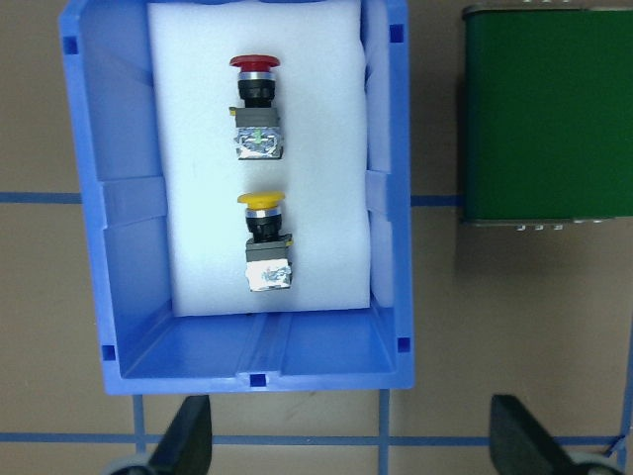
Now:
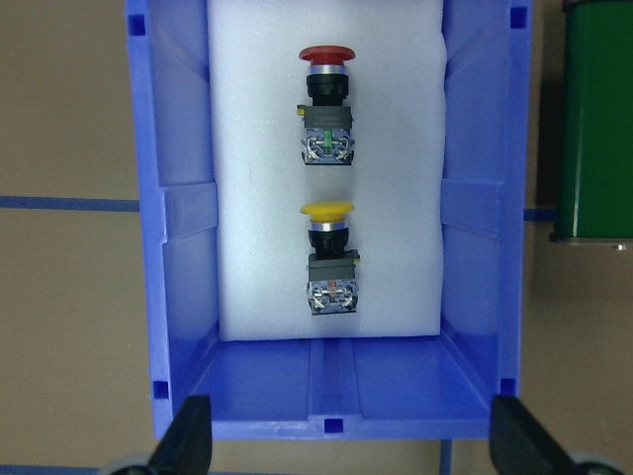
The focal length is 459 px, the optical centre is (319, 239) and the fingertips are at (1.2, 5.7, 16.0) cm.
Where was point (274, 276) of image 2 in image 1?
[220, 258]
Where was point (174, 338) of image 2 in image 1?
[119, 310]
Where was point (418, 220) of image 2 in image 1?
[346, 206]
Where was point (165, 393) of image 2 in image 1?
[113, 355]
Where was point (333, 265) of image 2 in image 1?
[268, 247]
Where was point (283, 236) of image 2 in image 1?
[227, 222]
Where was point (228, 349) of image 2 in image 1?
[181, 323]
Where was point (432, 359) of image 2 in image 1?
[358, 327]
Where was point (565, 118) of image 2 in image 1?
[466, 114]
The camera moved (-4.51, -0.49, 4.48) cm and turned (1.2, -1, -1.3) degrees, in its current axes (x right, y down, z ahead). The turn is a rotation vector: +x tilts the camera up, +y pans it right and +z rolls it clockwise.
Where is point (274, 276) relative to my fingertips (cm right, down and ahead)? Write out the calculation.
In image 1: (220, 258)
Lens distortion: small
With the camera's turn undone = (220, 258) rotated by (-1.2, 1, 1.3) degrees = (228, 265)
Shift in x = 228 − 274 = -46 px
Pixels from centre = 228 − 319 = -91 px
Depth = (focal length × move right − pixels from centre × move ahead) ÷ shift = (459 × (-4.51) − (-91) × 4.48) ÷ (-46) = (-2070.09 − (-407.68)) ÷ (-46) = -1662.41 ÷ (-46) = 36.1 cm
Right of the camera = (x − centre x) × depth ÷ focal length = (274 − 319) × 36.1 ÷ 459 = -3.5 cm
Down from the camera = (y − centre y) × depth ÷ focal length = (276 − 239) × 36.1 ÷ 459 = 2.9 cm
From the fingertips = (right, down, depth) − fingertips = (-3.5, 2.9, 36.1) − (1.2, 5.7, 16.0) = (-4.7, -2.8, 20.1) cm
Between the fingers? no
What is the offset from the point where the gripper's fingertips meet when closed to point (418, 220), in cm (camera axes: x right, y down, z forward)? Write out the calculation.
In image 1: (346, 206)
Lens distortion: small
With the camera's turn undone = (346, 206) rotated by (-1.2, 1, 1.3) degrees = (355, 216)
Shift in x = 355 − 418 = -63 px
Pixels from centre = 355 − 319 = 36 px
Depth = (focal length × move right − pixels from centre × move ahead) ÷ shift = (459 × (-4.51) − 36 × 4.48) ÷ (-63) = (-2070.09 − 161.28) ÷ (-63) = -2231.37 ÷ (-63) = 35.4 cm
Right of the camera = (x − centre x) × depth ÷ focal length = (418 − 319) × 35.4 ÷ 459 = 7.6 cm
Down from the camera = (y − centre y) × depth ÷ focal length = (220 − 239) × 35.4 ÷ 459 = -1.5 cm
From the fingertips = (right, down, depth) − fingertips = (7.6, -1.5, 35.4) − (1.2, 5.7, 16.0) = (6.4, -7.2, 19.4) cm
Between the fingers? no
